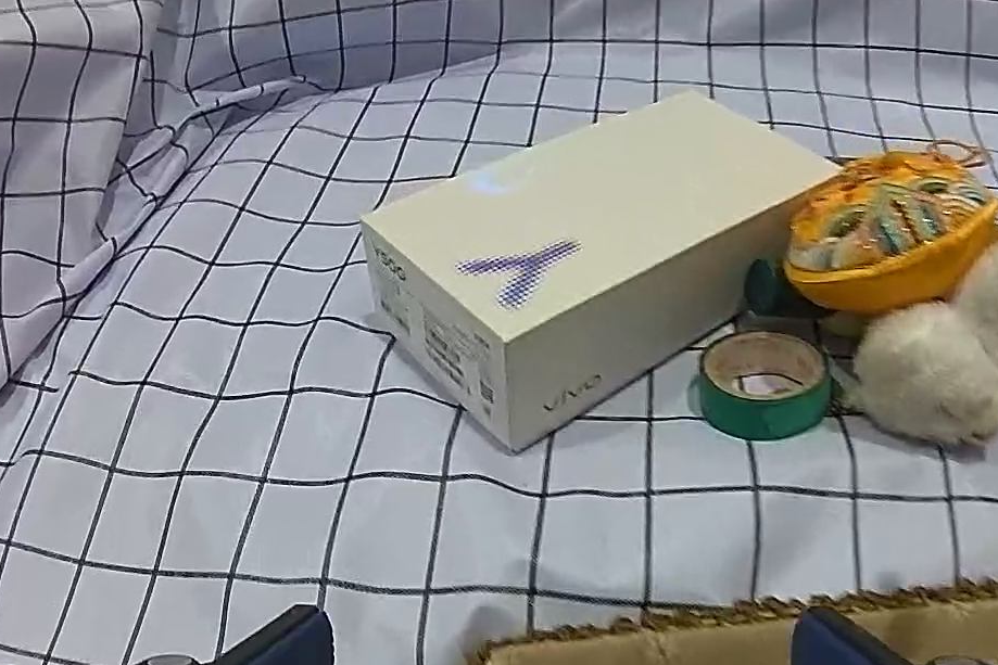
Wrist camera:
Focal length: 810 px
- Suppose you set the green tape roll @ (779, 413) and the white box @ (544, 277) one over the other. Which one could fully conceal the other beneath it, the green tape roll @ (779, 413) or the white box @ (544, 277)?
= the white box
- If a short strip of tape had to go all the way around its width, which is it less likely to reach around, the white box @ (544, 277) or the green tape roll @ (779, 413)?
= the white box
